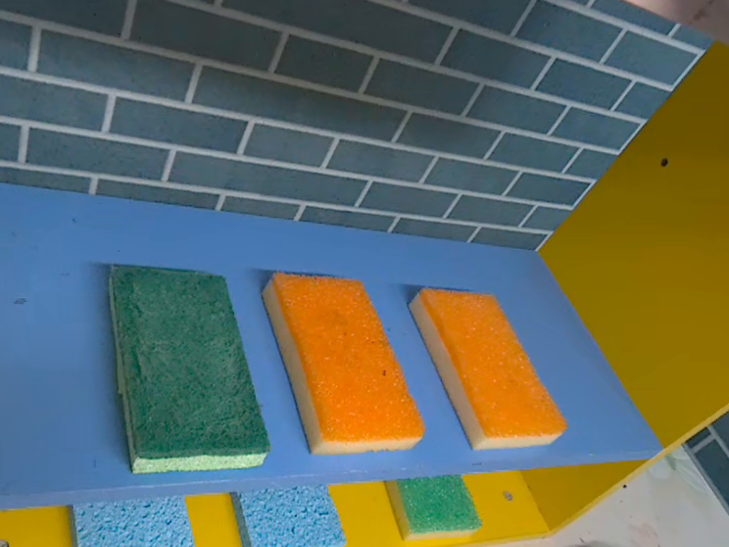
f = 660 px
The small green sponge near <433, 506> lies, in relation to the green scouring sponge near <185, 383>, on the right side of it in the image.
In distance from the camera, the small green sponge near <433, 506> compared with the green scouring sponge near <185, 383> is farther.
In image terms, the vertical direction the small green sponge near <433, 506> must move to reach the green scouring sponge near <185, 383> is up.
